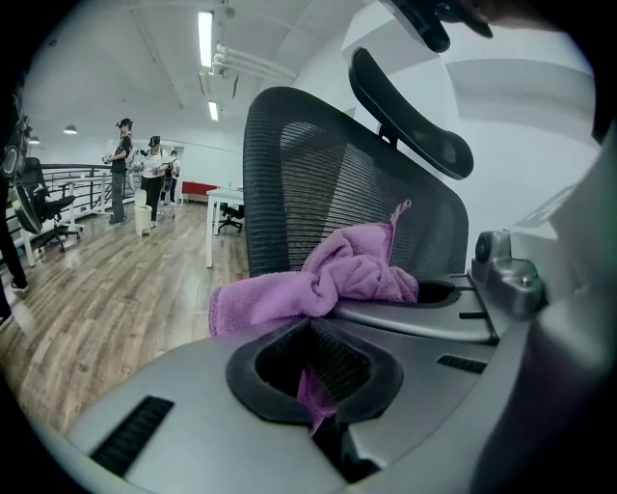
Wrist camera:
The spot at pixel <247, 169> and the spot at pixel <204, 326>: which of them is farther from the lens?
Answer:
spot at pixel <204, 326>
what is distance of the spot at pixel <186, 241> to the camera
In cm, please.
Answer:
172.4
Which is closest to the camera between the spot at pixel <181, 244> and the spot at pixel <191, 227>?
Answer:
spot at pixel <181, 244>
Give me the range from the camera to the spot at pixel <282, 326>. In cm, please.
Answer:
8.6
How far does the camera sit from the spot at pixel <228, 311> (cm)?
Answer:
8.6
